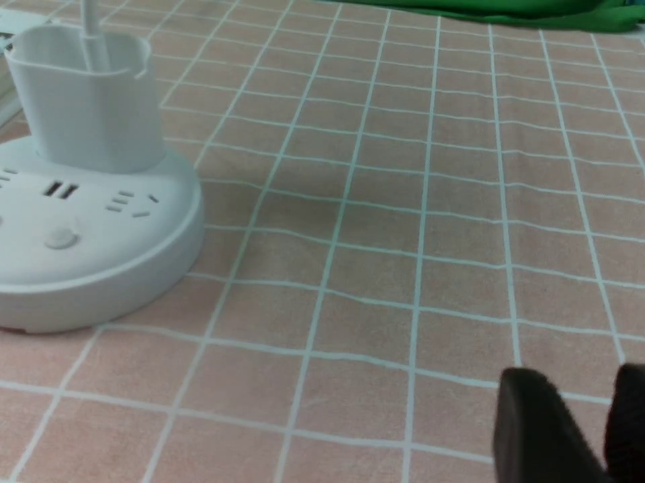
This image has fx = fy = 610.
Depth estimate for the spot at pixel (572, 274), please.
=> About 0.324 m
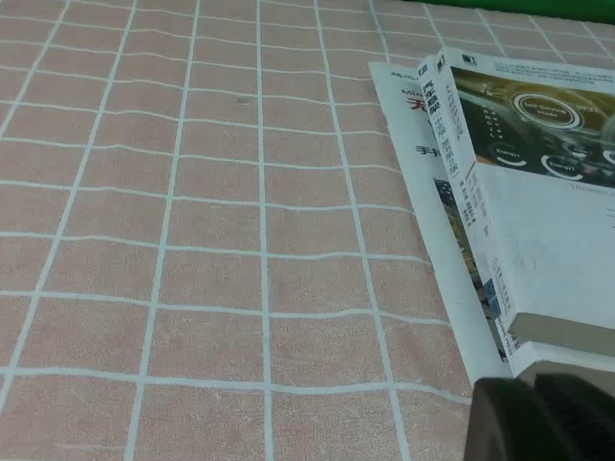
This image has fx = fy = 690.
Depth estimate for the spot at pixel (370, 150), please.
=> About 0.434 m
